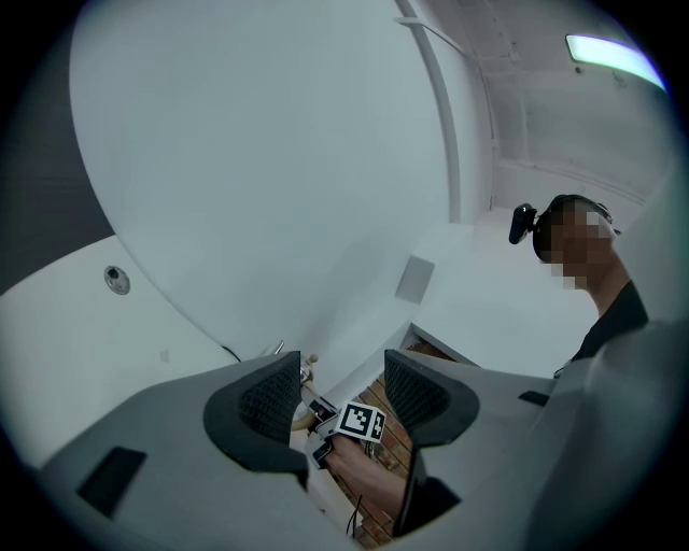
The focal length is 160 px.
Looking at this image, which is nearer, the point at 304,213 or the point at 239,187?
the point at 239,187

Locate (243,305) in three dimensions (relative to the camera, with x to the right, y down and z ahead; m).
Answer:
(-0.293, 0.094, 0.427)

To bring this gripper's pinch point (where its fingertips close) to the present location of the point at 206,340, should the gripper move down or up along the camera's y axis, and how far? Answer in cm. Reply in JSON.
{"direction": "down", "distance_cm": 13.8}

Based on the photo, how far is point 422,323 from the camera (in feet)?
2.308

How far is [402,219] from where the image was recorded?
0.671m

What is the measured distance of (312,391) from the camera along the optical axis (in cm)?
33.1

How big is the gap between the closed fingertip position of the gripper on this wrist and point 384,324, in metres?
0.656

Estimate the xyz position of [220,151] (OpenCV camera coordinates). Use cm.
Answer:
(-28.7, -28.3, 26.6)

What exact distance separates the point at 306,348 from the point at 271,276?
34.5 cm

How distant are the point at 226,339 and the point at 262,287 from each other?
0.689ft

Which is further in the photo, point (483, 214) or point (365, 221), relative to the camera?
point (483, 214)

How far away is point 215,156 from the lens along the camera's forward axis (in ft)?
0.873

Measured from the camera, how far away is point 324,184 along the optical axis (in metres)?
0.441

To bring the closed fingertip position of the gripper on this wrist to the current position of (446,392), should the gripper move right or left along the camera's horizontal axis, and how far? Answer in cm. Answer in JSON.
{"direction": "right", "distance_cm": 3.1}

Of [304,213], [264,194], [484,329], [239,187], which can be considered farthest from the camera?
[484,329]

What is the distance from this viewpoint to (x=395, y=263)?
2.438 ft

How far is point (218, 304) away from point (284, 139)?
0.479 m

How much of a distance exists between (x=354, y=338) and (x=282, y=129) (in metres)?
0.795

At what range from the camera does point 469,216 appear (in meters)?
0.985

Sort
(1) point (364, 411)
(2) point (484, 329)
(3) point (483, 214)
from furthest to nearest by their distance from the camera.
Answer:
1. (3) point (483, 214)
2. (2) point (484, 329)
3. (1) point (364, 411)

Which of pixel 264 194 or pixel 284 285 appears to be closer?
pixel 264 194

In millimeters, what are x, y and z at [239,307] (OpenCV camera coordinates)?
(-305, 100, 421)

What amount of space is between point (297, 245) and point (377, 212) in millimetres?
325

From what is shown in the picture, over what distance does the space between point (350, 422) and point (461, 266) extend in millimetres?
1009

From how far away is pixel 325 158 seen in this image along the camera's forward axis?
412 mm

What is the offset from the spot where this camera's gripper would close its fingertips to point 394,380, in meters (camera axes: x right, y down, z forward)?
(0.022, 0.010, -0.027)

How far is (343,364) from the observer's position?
62.2 centimetres
